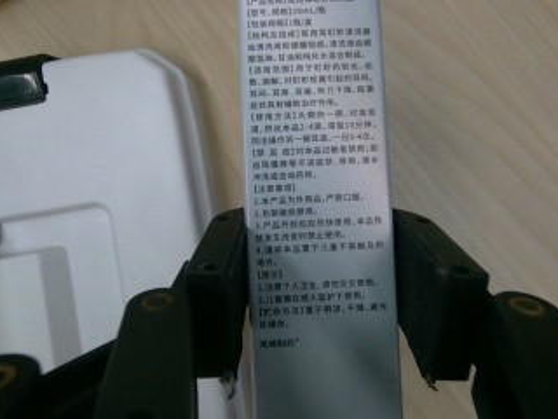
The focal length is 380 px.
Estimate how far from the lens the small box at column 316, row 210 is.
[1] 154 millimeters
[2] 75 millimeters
[2] 75 millimeters

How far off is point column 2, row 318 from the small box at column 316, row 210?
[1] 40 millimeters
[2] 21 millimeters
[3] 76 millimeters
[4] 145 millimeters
[4] 145 millimeters

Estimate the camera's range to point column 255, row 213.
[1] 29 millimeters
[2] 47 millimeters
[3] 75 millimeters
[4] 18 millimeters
[3] 75 millimeters

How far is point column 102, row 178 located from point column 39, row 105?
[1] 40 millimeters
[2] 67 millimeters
[1] 40 millimeters

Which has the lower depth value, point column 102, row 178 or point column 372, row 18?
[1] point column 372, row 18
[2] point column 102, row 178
[1] point column 372, row 18

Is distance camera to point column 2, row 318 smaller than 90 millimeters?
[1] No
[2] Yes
[1] No

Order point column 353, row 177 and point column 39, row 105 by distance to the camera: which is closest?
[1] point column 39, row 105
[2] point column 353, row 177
[2] point column 353, row 177

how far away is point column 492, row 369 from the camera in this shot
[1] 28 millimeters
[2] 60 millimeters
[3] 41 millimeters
[2] 60 millimeters

